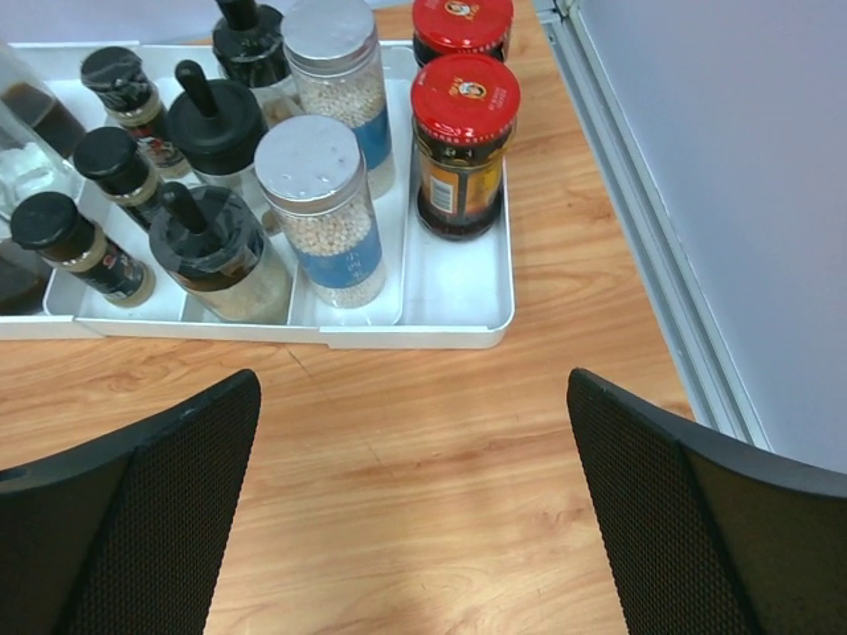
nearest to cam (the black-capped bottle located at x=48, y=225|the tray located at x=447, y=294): the black-capped bottle
